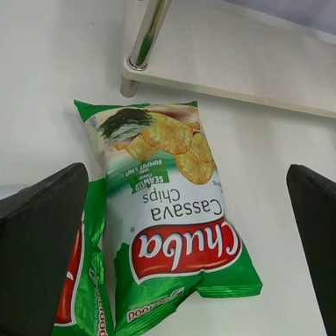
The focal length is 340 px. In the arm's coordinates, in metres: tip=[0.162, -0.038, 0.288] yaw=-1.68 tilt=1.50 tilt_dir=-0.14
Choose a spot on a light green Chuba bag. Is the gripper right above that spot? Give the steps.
Light green Chuba bag: at (170, 214)
Where the gripper would land: (101, 283)
Error right in the image ≈ 0.057 m
Error up in the image ≈ 0.068 m
Image right, in the arm's axes = (cos(yaw), sin(yaw)) = (cos(-1.68), sin(-1.68)) = (-0.109, -0.994)
Image up, in the arm's axes = (-sin(yaw), cos(yaw)) = (0.994, -0.109)
Move = error right * image right + error up * image up = 0.057 * (-0.109, -0.994) + 0.068 * (0.994, -0.109) = (0.061, -0.064) m
New position = tip + move = (0.162, -0.038) + (0.061, -0.064) = (0.223, -0.102) m
Distance to move = sqrt(0.061^2 + (-0.064)^2) = 0.088 m
Lined up (within 0.02 m)? 0.088 >= 0.02, so no
